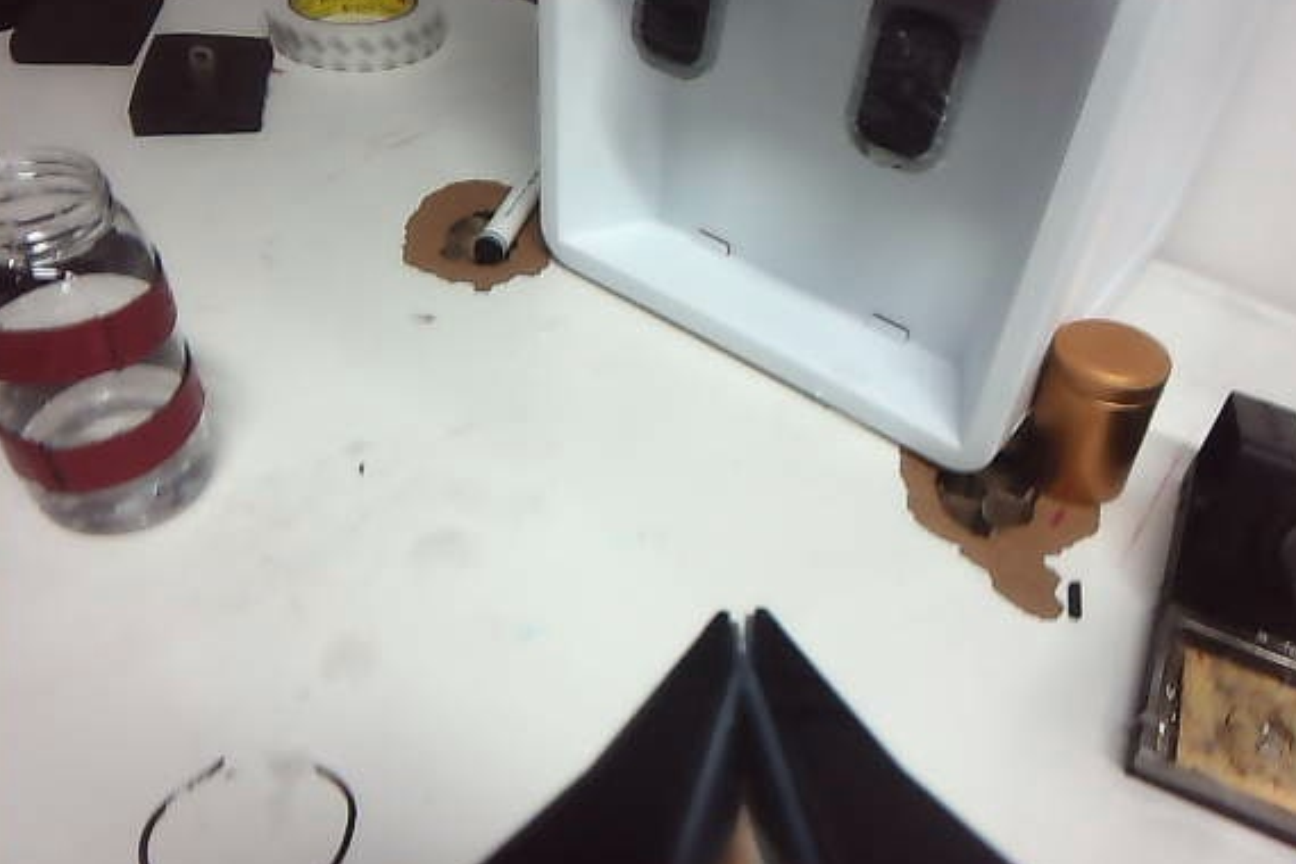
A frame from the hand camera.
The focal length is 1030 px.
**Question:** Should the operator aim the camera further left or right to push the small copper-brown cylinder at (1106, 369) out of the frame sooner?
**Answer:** Left.

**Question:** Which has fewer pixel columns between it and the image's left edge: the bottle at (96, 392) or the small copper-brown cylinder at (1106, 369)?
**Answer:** The bottle.

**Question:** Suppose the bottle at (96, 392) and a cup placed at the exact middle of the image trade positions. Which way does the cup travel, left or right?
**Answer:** Left.

